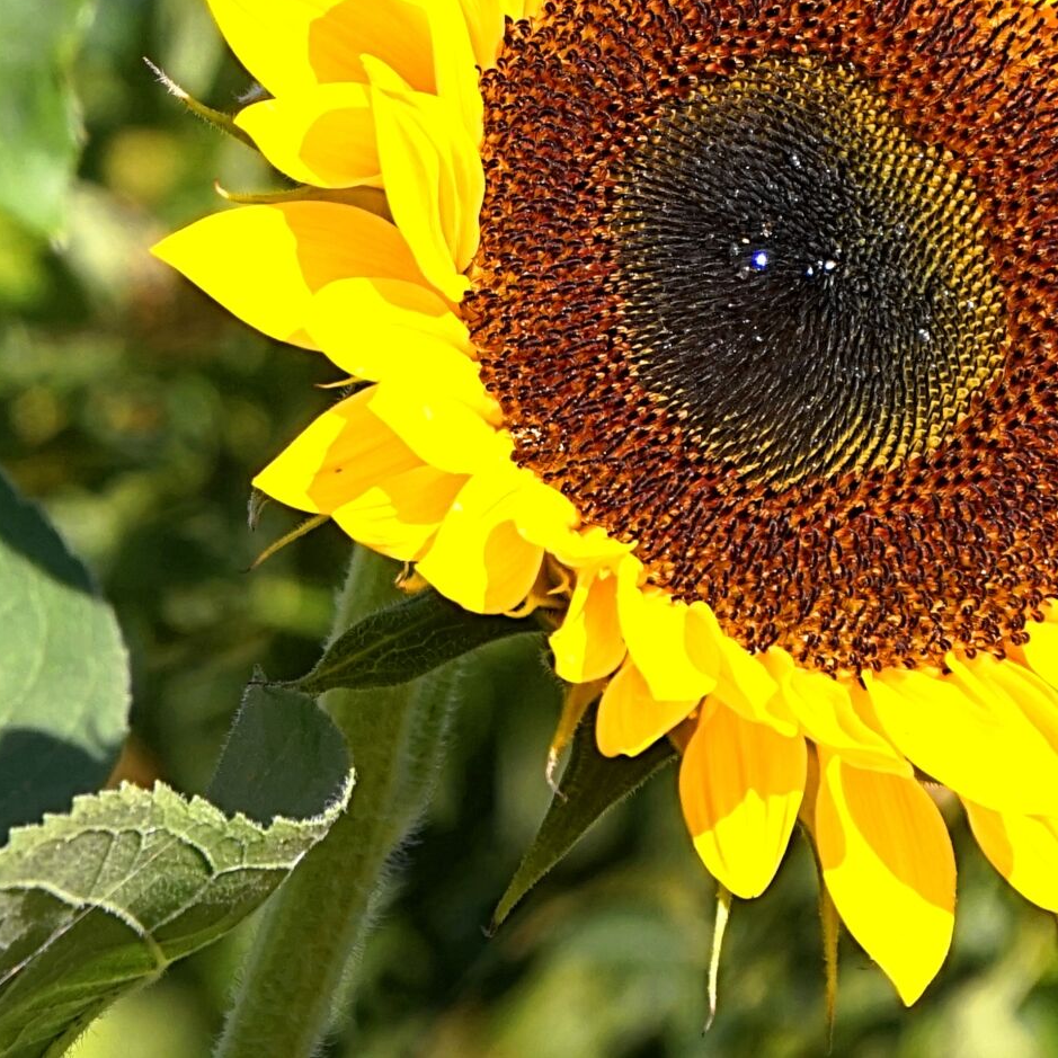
For pixel (903,405) and pixel (246,257), how much farther from the camera is the first?
6.0 centimeters.

For the sunflower head at (874,228) and the green leaf at (405,643), how much farther from the camera is the first?
5.9 centimeters.

What's the camera's distance to the flower disc at (828,274)?
39.0 centimeters.

Estimate the distance between the camera and pixel (966,430).
40.1 centimeters.

